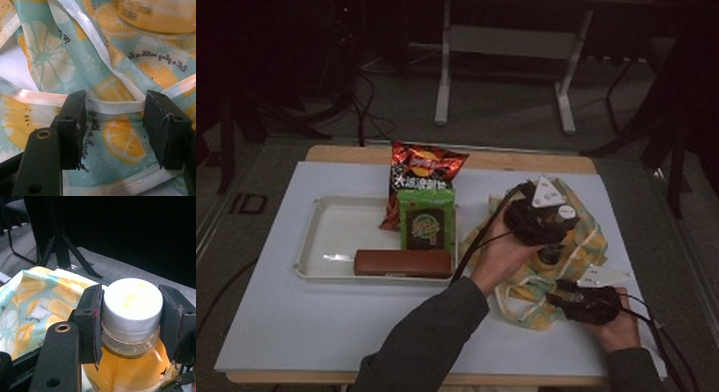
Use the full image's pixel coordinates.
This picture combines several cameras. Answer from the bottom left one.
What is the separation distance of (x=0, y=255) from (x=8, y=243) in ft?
0.761

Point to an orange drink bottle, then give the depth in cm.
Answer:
(128,363), 9.6 cm

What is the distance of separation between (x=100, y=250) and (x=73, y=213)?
0.331 m

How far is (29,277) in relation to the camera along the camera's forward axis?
16.0cm

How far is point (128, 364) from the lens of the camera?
3.77 inches

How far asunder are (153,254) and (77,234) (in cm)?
63.2

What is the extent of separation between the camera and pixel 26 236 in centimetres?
199.8

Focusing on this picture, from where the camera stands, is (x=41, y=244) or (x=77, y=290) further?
(x=41, y=244)

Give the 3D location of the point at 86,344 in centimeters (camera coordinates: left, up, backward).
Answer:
(0.5, -2.2, -7.8)

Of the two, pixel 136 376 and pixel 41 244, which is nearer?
pixel 136 376

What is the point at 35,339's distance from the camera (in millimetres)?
174

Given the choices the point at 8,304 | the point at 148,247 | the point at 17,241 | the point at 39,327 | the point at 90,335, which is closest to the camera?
the point at 90,335

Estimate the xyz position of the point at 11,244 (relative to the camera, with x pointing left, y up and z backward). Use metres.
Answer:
(0.804, 0.464, -1.723)

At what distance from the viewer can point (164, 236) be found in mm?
1037

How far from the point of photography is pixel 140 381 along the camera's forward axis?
0.311 feet

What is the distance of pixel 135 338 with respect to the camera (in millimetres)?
88

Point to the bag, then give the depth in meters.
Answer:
[17, 309], 0.166 meters

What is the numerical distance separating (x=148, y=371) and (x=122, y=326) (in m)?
0.033

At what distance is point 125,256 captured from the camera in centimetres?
131.6
